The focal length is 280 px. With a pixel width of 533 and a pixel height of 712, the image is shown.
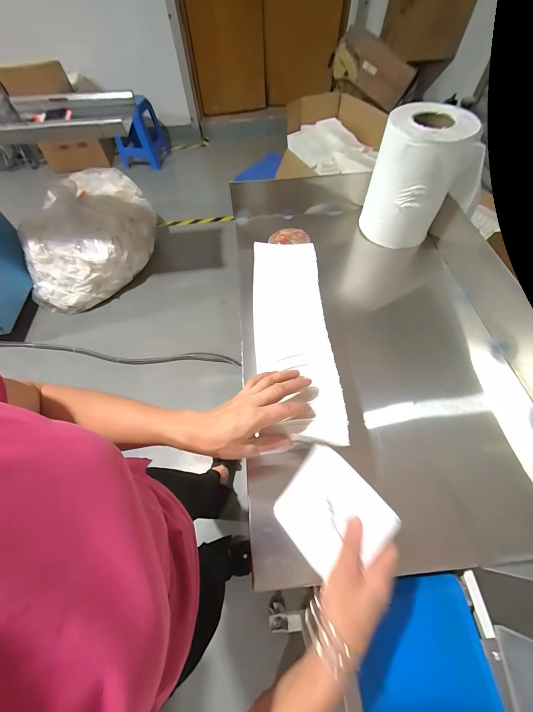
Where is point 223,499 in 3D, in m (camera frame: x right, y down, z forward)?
(-0.184, 0.616, 1.182)

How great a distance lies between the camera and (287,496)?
0.38 metres

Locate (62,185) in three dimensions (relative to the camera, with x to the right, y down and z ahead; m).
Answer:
(-1.156, -0.963, 1.558)

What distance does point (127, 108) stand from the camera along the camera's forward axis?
124.2 centimetres

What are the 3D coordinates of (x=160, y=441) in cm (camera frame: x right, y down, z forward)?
(-12.3, 9.8, 31.9)

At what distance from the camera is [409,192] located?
573 millimetres

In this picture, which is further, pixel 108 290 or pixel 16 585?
pixel 108 290

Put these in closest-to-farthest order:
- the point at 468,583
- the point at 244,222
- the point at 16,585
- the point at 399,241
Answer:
the point at 16,585 → the point at 468,583 → the point at 399,241 → the point at 244,222

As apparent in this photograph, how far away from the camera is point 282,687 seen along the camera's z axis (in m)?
0.26

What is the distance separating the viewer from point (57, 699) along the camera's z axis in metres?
0.13

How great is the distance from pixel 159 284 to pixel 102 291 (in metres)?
0.34

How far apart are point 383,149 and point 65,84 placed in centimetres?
221.1

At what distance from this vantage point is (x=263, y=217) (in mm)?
766

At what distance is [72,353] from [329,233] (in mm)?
1539

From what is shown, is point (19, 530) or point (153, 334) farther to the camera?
point (153, 334)

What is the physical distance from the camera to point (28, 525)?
158 millimetres

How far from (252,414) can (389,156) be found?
2.016 ft

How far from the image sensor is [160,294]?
1.87m

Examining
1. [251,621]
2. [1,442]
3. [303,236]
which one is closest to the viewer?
[1,442]

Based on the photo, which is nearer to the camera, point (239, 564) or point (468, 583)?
point (468, 583)

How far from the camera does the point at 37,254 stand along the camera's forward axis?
5.002ft

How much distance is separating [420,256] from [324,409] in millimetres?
589

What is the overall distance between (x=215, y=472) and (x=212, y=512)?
0.16 m
